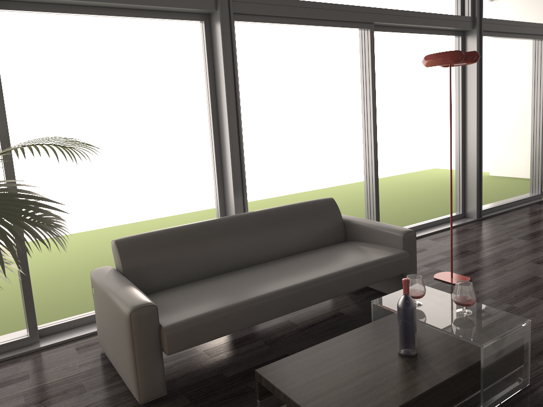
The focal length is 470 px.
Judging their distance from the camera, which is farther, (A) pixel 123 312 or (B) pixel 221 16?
(B) pixel 221 16

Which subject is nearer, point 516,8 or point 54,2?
point 54,2

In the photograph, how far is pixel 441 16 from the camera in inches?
197

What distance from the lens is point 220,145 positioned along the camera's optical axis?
3.82m

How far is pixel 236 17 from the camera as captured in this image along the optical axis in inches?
146

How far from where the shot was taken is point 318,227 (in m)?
3.66

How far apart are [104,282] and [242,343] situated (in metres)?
0.93

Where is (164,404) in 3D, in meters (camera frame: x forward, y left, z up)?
(2.39, 0.54, -1.11)

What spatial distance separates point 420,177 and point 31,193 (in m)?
8.27

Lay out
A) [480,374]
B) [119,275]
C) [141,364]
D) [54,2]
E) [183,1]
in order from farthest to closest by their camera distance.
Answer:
[183,1]
[54,2]
[119,275]
[141,364]
[480,374]

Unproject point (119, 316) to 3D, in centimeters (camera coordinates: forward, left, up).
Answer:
(239, 78, -67)

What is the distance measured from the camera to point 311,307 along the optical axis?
136 inches

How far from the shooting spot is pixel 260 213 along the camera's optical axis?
3468 millimetres

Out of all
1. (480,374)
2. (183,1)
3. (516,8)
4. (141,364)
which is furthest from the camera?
(516,8)

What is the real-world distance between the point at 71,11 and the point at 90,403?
2418 millimetres

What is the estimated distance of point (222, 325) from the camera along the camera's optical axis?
2481mm

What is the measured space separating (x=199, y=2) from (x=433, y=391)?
2.95 metres

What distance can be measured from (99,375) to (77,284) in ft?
5.84

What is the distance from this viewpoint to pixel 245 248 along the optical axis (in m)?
3.30

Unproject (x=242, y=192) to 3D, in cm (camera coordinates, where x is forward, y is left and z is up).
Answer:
(381, 24, -6)

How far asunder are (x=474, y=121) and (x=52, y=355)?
4.86 meters

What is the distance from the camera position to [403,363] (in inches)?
85.1

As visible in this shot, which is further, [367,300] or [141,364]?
[367,300]
